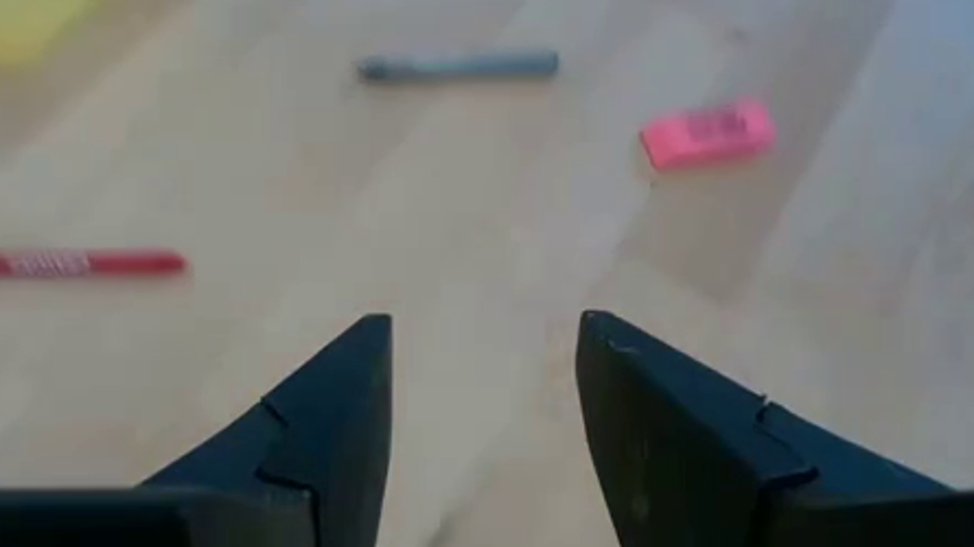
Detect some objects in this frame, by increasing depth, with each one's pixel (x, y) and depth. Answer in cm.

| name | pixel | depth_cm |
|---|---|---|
| pink eraser | [738, 130] | 28.9 |
| gray marker | [504, 64] | 31.5 |

